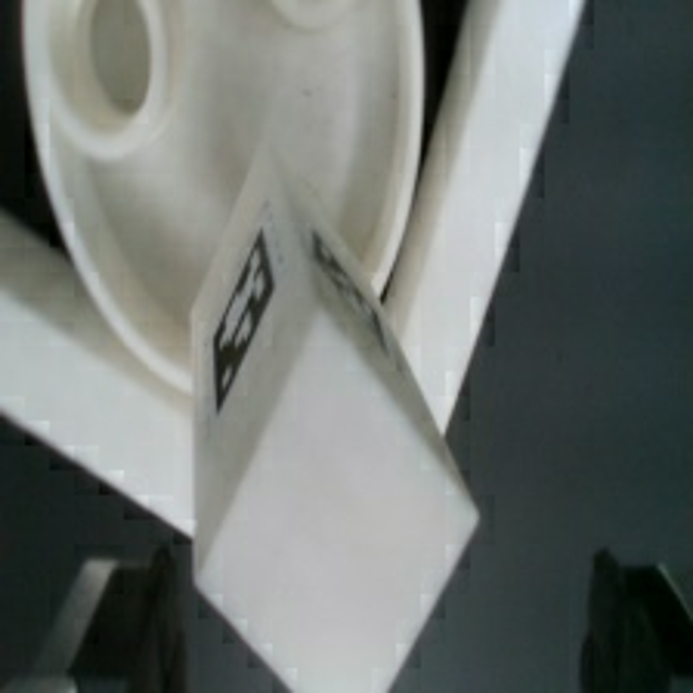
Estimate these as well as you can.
- When you look at this photo, can you tell me which of the two, the leg @ [326, 465] or the spot at [140, 388], is positioned farther away from the camera that took it?
- the spot at [140, 388]
- Find the depth of the seat @ [218, 156].
- Close to 6.0 inches.
- What's the distance between the seat @ [218, 156] and the leg @ [326, 465]?
- roughly 3.6 inches
- How far off is the spot at [326, 184] from whoever took this picture?
- The depth is 6.1 inches.
- By what amount is the spot at [524, 131] deeper than the spot at [304, 477]?
- Something like 2.2 inches.
- How far away from the viewer does the spot at [57, 140] sit?
- The spot at [57, 140] sits about 5.0 inches away.
- If you stretched a string from the spot at [524, 131] straight to the spot at [304, 477], how long would it be?
- Close to 3.6 inches.
